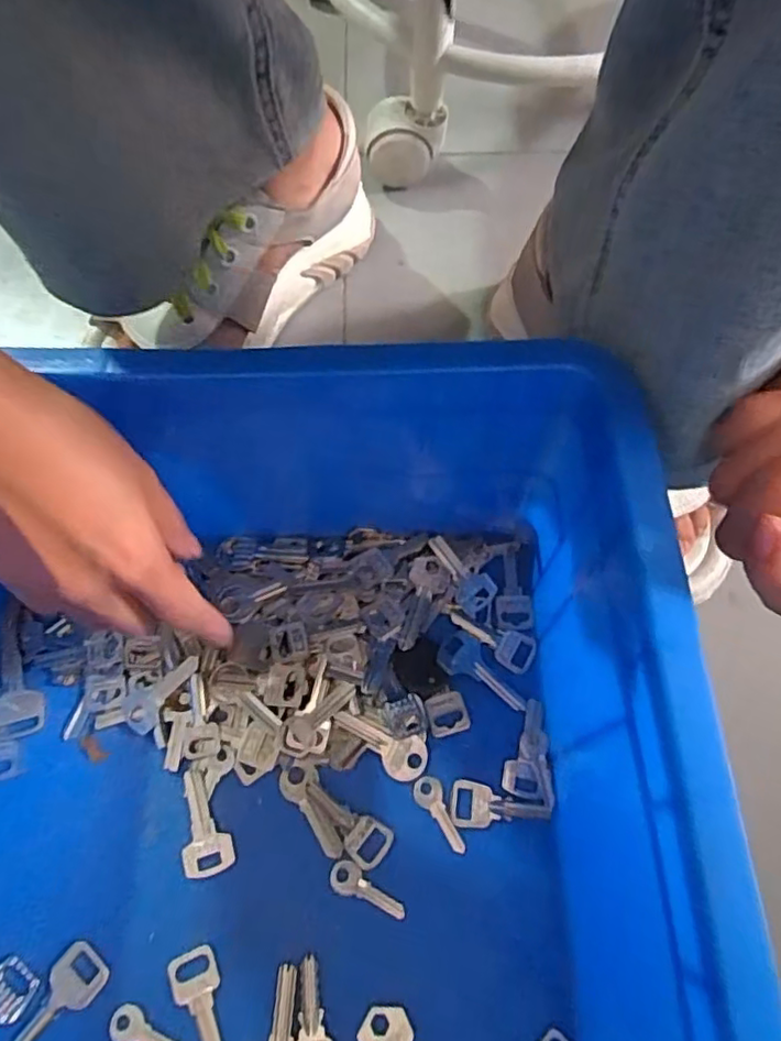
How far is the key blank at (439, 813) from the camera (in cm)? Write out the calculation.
Endpoints: (426, 776), (457, 854)
Real span ≈ 4.2 cm
Span in pixels = √((457 − 426)² + (854 − 776)²) = 84 px
Focal length ≈ 670 px
Depth = focal length × real span / span in pixels = 670 × 4.2 / 84 = 33.5 cm
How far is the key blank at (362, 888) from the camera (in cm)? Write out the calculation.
Endpoints: (334, 863), (401, 920)
Real span ≈ 4.1 cm
Span in pixels = √((401 − 334)² + (920 − 863)²) = 88 px
Depth = focal length × real span / span in pixels = 670 × 4.1 / 88 = 31.2 cm
